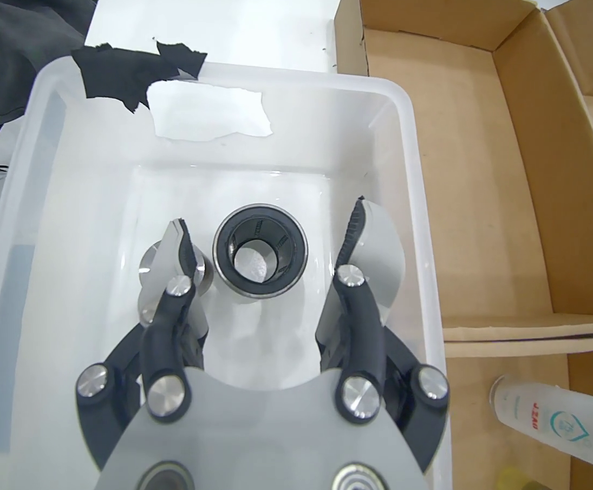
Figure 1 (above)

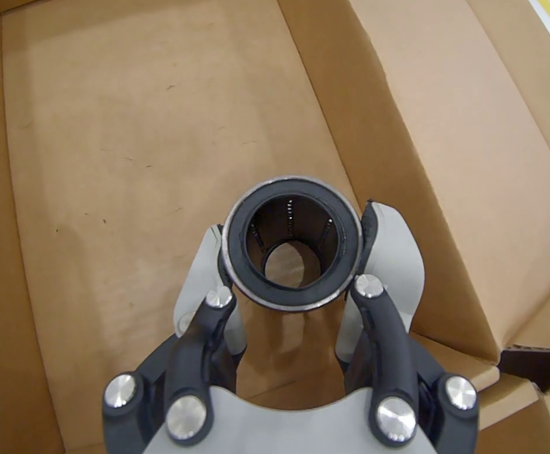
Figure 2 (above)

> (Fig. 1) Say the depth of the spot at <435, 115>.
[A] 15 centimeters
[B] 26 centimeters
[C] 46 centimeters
[B] 26 centimeters
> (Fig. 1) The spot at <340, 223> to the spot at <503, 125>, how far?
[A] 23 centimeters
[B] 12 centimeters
[A] 23 centimeters
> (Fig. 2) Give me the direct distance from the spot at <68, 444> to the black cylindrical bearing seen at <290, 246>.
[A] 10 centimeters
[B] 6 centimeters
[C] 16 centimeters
[C] 16 centimeters
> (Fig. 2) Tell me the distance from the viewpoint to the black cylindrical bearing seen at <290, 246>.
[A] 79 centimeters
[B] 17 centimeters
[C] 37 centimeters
[B] 17 centimeters
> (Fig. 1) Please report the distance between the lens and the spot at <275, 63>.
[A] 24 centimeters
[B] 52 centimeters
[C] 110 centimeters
[A] 24 centimeters
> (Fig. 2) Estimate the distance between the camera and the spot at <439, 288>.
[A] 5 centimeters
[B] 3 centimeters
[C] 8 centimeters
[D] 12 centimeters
[D] 12 centimeters
